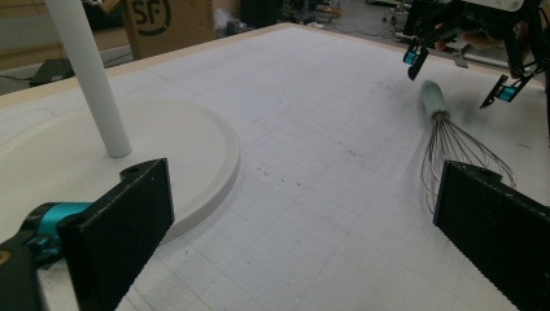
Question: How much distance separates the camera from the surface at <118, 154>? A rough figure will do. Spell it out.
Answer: Twenty-four centimetres.

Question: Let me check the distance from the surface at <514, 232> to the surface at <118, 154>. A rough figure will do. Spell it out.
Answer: Twenty-six centimetres.

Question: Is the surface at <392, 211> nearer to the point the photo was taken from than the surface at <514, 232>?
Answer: No.

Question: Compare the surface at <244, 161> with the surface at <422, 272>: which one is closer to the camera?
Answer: The surface at <422, 272>.

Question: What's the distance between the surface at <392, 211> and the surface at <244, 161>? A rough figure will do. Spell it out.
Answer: Thirteen centimetres.

